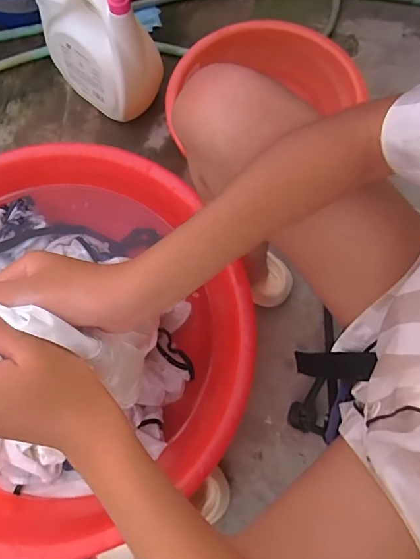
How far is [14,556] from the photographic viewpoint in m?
0.51

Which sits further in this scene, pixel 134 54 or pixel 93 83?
pixel 93 83

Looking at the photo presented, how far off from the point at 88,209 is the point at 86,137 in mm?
228

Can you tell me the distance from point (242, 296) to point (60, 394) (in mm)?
379

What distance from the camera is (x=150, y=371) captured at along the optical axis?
0.68 meters

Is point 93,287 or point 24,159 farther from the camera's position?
point 24,159

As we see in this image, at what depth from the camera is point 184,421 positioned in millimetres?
662

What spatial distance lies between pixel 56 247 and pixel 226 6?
28.99 inches

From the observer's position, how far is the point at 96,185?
2.175 ft

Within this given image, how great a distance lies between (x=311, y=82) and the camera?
78.0 cm

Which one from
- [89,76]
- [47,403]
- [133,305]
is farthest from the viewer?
[89,76]

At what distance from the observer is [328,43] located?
76.3cm

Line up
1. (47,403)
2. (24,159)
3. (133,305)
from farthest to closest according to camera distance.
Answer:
(24,159), (133,305), (47,403)

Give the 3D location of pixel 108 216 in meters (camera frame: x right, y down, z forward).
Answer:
(-0.185, -0.116, 0.703)

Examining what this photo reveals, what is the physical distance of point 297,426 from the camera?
28.56 inches

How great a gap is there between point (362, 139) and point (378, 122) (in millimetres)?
16

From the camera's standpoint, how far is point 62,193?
0.67 meters

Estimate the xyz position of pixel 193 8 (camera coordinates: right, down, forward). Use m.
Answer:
(-0.043, -0.652, 0.912)

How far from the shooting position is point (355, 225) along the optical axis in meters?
0.40

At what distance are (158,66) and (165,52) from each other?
166 mm

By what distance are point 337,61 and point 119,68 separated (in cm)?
41.0

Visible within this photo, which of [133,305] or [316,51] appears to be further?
[316,51]

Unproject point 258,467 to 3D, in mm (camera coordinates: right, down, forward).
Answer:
(74, 306, 718)
